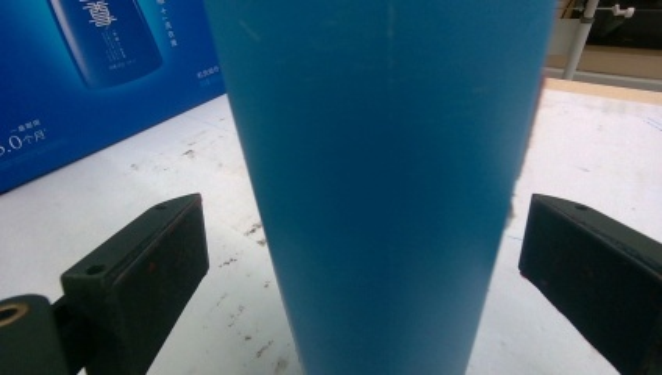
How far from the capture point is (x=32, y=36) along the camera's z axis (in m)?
0.269

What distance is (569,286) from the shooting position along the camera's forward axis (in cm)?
8.0

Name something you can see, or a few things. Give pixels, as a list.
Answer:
- blue bottle (383, 178)

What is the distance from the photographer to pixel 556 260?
0.084 m

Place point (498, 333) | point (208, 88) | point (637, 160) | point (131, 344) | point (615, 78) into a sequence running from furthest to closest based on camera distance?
point (615, 78) > point (208, 88) > point (637, 160) > point (498, 333) > point (131, 344)

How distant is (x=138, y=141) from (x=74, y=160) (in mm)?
57

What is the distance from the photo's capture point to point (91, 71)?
308 millimetres

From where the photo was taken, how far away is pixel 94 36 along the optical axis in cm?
30.1

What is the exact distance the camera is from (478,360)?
0.143 m

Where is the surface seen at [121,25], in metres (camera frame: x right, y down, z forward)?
(-0.195, -0.152, 0.314)

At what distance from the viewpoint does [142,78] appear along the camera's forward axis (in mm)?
347

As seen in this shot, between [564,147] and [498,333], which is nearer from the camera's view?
[498,333]

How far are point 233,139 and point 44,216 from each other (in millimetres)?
159

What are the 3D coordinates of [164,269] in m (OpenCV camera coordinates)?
(-0.036, 0.018, 0.074)

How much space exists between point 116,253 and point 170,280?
0.015 m

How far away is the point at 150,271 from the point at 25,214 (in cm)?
27.6

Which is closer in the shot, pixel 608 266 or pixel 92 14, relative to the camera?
pixel 608 266

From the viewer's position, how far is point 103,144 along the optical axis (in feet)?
1.097
